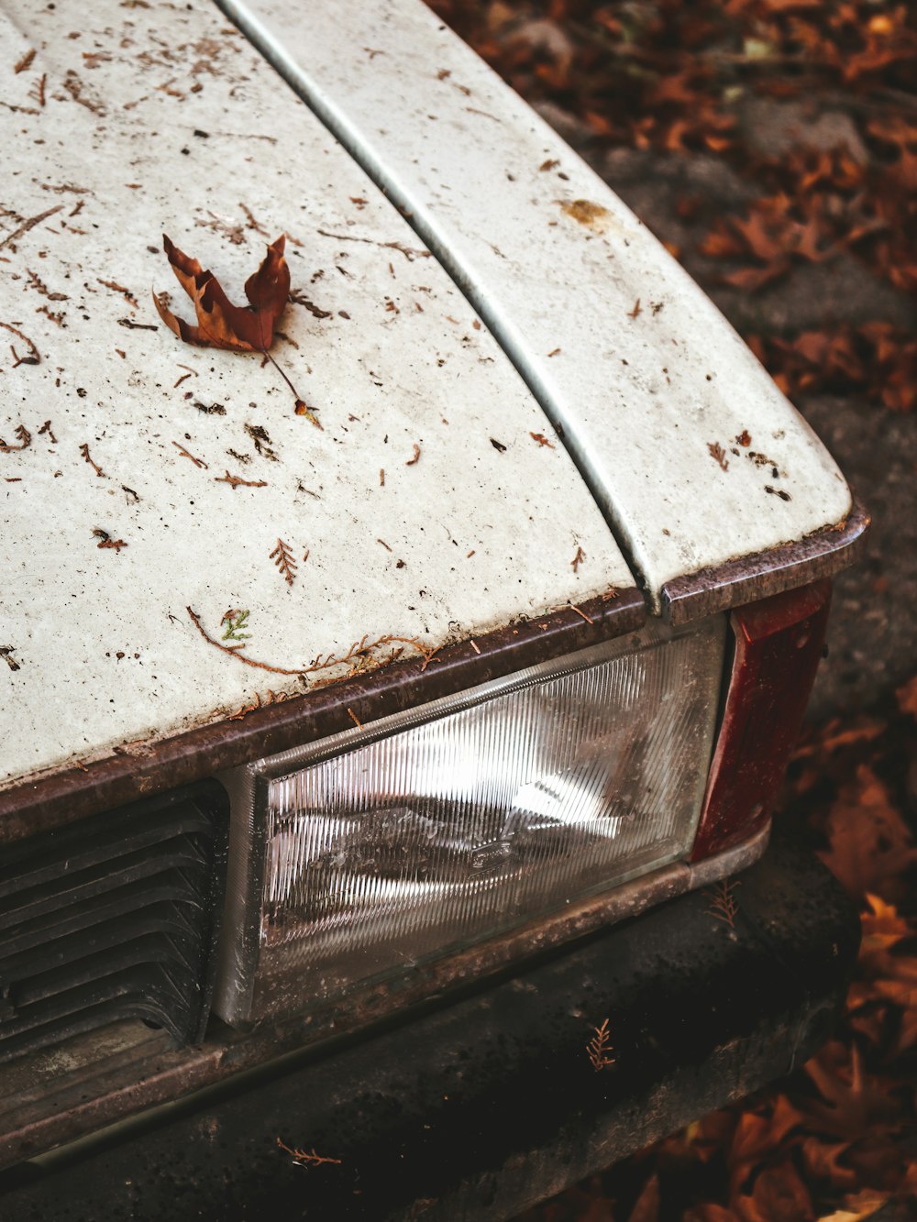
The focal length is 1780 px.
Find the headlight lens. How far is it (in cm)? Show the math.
Position in the image: (466, 815)
Edges: (227, 932), (715, 690)
Apparent span = √((715 − 227)² + (932 − 690)²) = 545 px
Real span ≈ 27.0 cm
Depth = focal length × real span / apparent span = 1780 × 27.0 / 545 = 88.2 cm
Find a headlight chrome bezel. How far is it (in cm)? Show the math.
Position in the image: (406, 722)
Edges: (223, 953), (722, 667)
Apparent span = √((722 − 223)² + (953 − 667)²) = 575 px
Real span ≈ 27.7 cm
Depth = focal length × real span / apparent span = 1780 × 27.7 / 575 = 85.7 cm
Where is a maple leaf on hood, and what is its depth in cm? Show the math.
Position in the image: (223, 309)
Edges: (156, 303), (285, 301)
Apparent span = √((285 − 156)² + (303 − 301)²) = 129 px
Real span ≈ 6.3 cm
Depth = focal length × real span / apparent span = 1780 × 6.3 / 129 = 86.9 cm
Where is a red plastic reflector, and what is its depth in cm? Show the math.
Position in the image: (762, 712)
Edges: (718, 852), (806, 586)
Apparent span = √((806 − 718)² + (852 − 586)²) = 280 px
Real span ≈ 14.8 cm
Depth = focal length × real span / apparent span = 1780 × 14.8 / 280 = 94.1 cm
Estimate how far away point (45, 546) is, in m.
0.790
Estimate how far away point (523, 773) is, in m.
0.889
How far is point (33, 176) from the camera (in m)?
0.914
